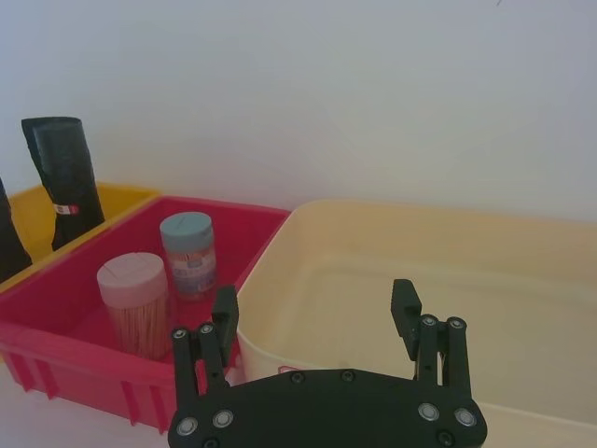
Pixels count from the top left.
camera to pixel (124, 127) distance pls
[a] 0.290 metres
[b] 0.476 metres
b
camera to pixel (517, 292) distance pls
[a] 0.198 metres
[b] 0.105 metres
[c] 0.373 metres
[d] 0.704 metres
c
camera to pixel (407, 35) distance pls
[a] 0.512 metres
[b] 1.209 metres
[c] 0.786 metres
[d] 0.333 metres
d
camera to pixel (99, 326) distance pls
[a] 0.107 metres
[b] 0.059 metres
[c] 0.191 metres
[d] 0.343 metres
d
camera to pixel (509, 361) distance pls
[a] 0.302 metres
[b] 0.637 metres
a
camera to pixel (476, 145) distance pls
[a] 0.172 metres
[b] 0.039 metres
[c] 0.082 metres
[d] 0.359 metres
d
